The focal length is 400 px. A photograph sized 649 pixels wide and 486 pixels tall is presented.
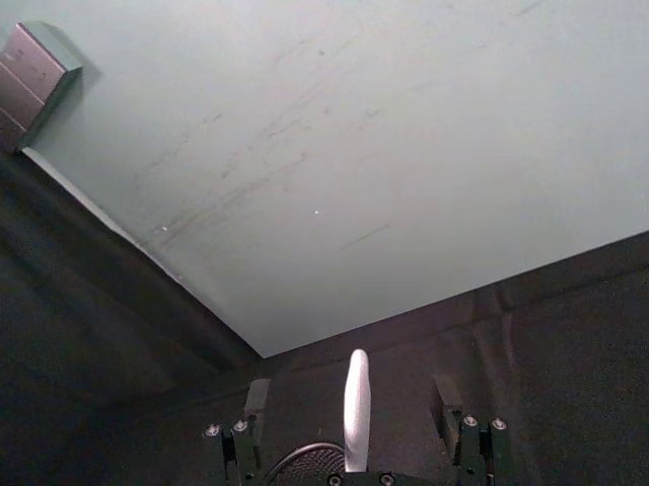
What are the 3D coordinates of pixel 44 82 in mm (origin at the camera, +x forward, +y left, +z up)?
(660, 467, 270)

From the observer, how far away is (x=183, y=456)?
19.48 inches

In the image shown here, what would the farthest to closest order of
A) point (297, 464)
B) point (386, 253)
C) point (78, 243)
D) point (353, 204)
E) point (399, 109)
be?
1. point (78, 243)
2. point (386, 253)
3. point (353, 204)
4. point (399, 109)
5. point (297, 464)

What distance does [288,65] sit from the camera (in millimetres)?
599

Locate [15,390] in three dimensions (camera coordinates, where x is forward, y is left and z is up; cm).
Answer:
(76.1, 59.3, -28.3)

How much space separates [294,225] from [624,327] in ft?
1.897

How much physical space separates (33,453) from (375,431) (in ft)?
2.552

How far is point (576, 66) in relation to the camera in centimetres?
51.8

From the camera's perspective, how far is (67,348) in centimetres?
82.7

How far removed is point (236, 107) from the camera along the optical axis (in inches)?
25.88

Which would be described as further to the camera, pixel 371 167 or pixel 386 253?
pixel 386 253

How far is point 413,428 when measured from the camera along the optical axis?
1.056 ft

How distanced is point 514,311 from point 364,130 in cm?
39.1

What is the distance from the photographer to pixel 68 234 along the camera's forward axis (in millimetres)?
827

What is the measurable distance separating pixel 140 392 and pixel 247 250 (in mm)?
419

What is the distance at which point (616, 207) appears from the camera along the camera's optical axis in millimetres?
619

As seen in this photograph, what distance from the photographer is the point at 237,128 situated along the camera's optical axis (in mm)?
680

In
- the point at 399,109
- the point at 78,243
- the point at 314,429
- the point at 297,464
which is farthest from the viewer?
the point at 78,243

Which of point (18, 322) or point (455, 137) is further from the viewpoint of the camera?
point (18, 322)

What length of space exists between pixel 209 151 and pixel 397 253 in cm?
39.6

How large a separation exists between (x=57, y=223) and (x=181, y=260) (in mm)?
257

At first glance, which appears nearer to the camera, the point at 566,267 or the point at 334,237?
the point at 566,267

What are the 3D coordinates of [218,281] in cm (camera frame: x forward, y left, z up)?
(93.1, 24.5, -8.9)
